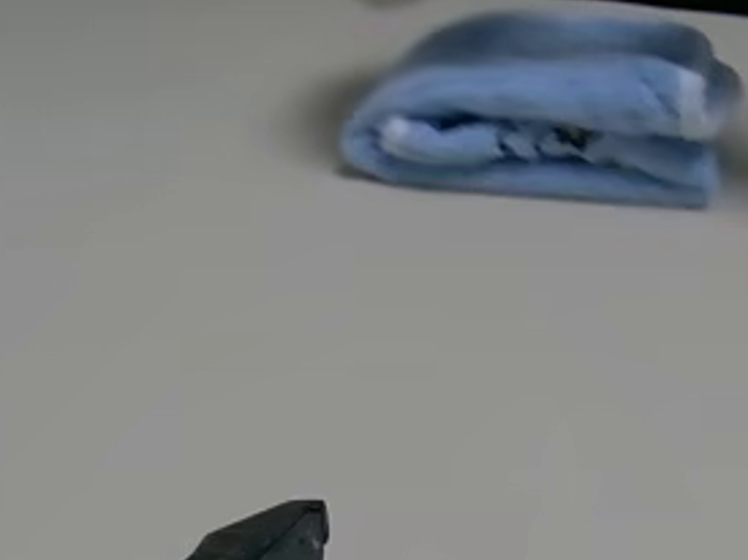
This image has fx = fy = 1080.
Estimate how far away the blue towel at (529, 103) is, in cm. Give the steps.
Actual size ≈ 14.8 cm
Opposite edges: (374, 92), (724, 117)
Apparent size = √((724 − 374)² + (117 − 92)²) = 351 px
Depth = focal length × actual size / apparent size = 1080 × 14.8 / 351 = 45.5 cm
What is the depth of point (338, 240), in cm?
42.5
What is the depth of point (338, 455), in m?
0.304
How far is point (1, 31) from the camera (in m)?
0.668
